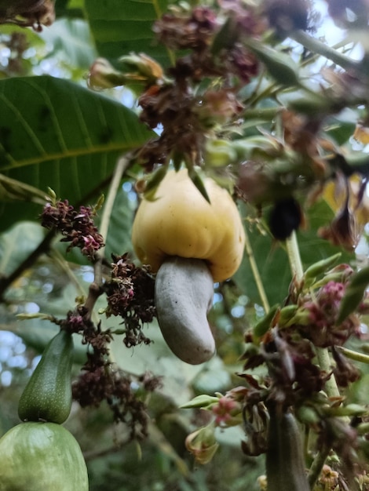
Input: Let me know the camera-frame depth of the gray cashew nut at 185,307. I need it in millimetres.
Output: 303 mm
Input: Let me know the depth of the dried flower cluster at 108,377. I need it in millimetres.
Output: 349 mm
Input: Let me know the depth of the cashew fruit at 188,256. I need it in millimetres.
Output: 324 mm
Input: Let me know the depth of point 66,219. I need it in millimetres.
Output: 313 mm
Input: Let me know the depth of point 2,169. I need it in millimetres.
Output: 441 mm
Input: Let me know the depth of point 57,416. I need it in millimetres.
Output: 318 mm
